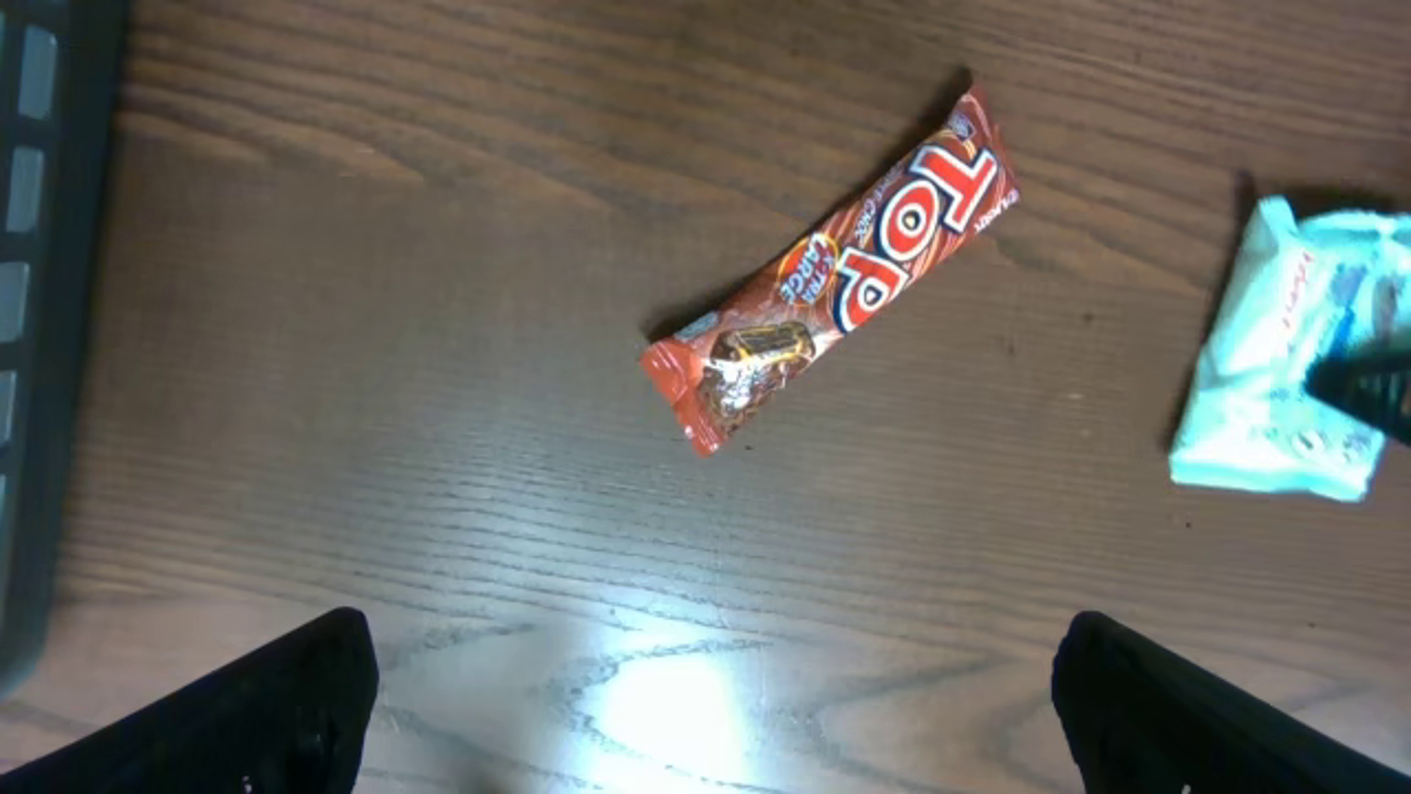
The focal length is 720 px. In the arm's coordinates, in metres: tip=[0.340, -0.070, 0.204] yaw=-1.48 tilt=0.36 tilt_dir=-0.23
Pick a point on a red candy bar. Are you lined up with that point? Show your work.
Red candy bar: pixel (741, 351)
Spot straight below the gripper: (649, 420)
Error right in the picture ≈ 0.035 m
Error up in the picture ≈ 0.031 m
Picture right, in the arm's axes = (cos(yaw), sin(yaw)) = (cos(-1.48), sin(-1.48)) = (0.091, -0.996)
Picture up, in the arm's axes = (-sin(yaw), cos(yaw)) = (0.996, 0.091)
Move = error right × picture right + error up × picture up = 0.035 × (0.091, -0.996) + 0.031 × (0.996, 0.091) = (0.034, -0.032) m
Goal = tip + move = (0.340, -0.070) + (0.034, -0.032) = (0.374, -0.102) m
Length of the move = √(0.034² + (-0.032)²) = 0.047 m
Lined up (within 0.02 m)? 0.047 ≥ 0.02, so no
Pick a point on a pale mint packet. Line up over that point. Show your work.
Pale mint packet: pixel (1315, 301)
Spot straight below the gripper: (649, 420)
Error right in the picture ≈ 0.294 m
Error up in the picture ≈ 0.056 m
Picture right, in the arm's axes = (cos(yaw), sin(yaw)) = (cos(-1.48), sin(-1.48)) = (0.091, -0.996)
Picture up, in the arm's axes = (-sin(yaw), cos(yaw)) = (0.996, 0.091)
Move = error right × picture right + error up × picture up = 0.294 × (0.091, -0.996) + 0.056 × (0.996, 0.091) = (0.083, -0.288) m
Goal = tip + move = (0.340, -0.070) + (0.083, -0.288) = (0.423, -0.358) m
Length of the move = √(0.083² + (-0.288)²) = 0.300 m
Lined up before the move (within 0.02 m)? 0.300 ≥ 0.02, so no
